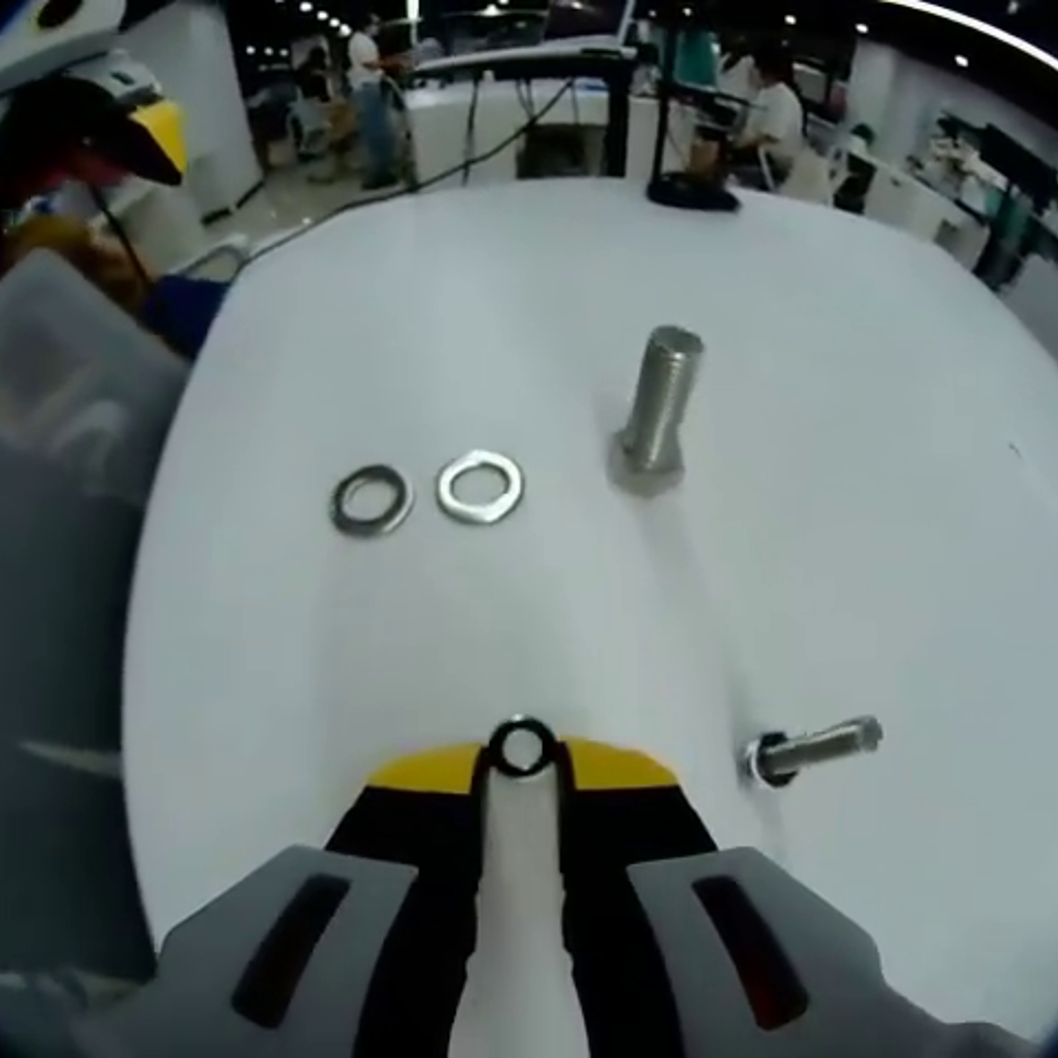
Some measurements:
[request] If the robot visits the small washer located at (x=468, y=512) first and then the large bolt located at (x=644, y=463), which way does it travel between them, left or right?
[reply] right
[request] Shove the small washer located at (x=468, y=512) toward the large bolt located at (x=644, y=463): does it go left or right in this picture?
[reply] right
